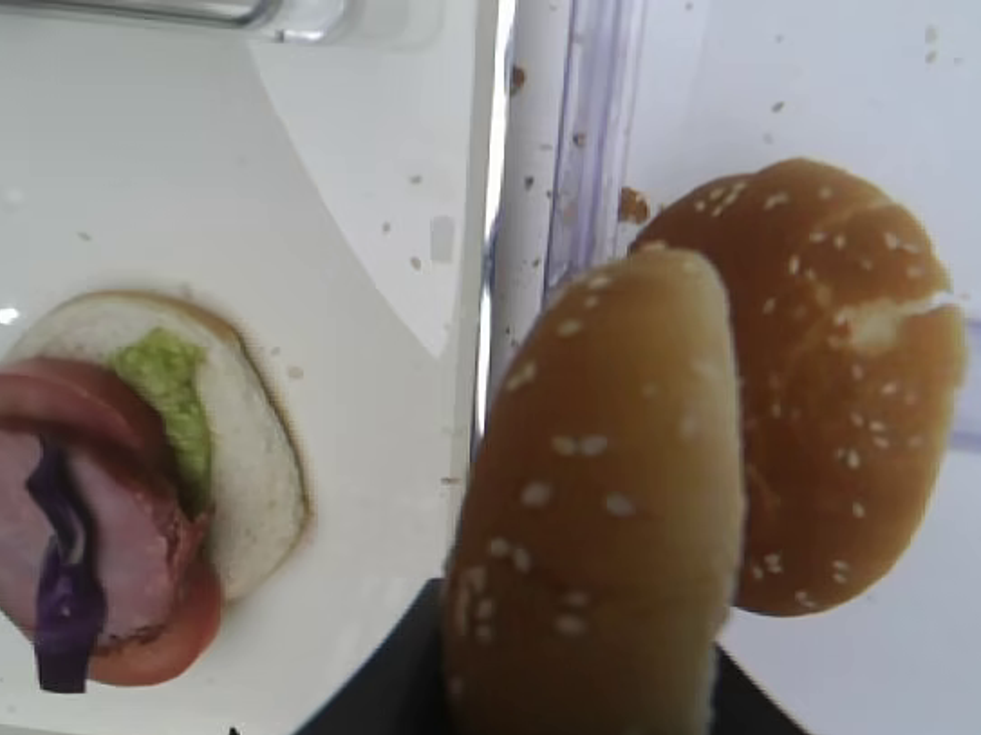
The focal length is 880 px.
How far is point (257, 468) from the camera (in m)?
0.232
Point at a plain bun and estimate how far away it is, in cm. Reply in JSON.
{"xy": [848, 333], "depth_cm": 14.5}
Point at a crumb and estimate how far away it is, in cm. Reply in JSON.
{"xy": [631, 203], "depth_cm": 21.5}
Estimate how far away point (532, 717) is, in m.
0.074
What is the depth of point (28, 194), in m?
0.224
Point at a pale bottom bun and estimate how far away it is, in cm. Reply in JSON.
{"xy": [257, 488], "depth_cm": 23.4}
